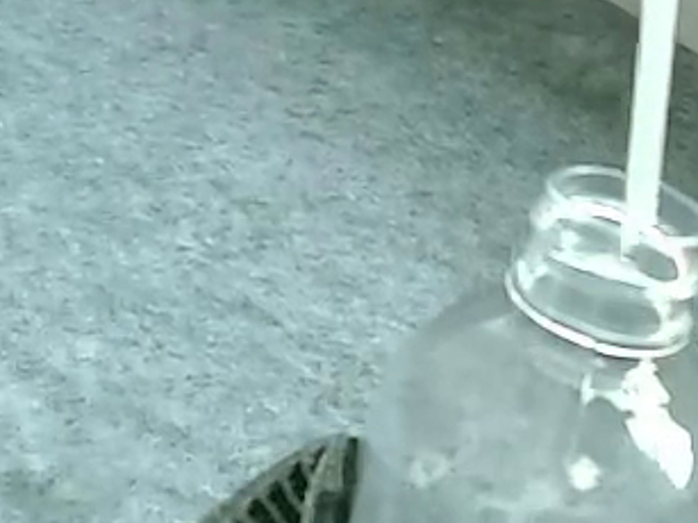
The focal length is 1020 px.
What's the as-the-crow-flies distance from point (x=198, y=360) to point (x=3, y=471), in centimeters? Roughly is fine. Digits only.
5
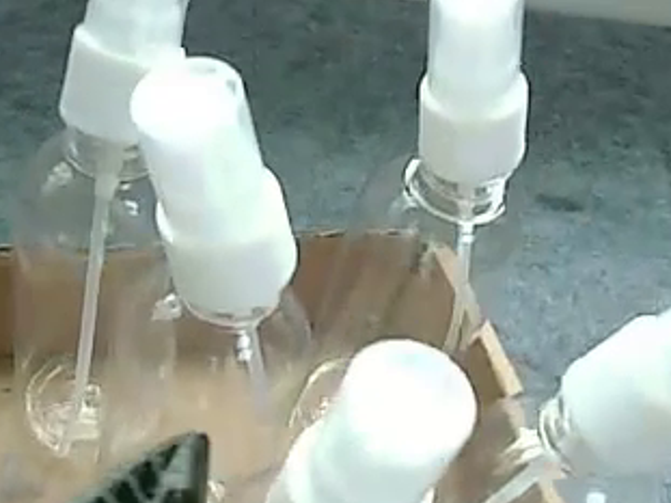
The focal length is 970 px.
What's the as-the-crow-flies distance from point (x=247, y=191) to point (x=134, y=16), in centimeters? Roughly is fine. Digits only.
5
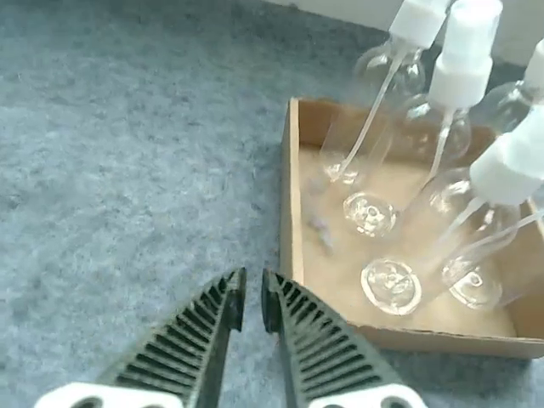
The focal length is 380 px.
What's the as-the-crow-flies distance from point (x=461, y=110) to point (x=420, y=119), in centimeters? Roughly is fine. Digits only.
2
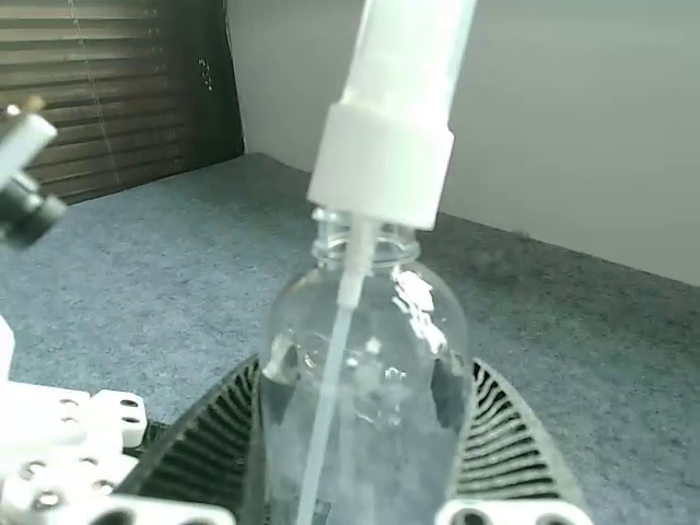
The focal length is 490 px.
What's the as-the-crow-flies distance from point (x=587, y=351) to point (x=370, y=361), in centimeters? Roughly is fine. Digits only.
30
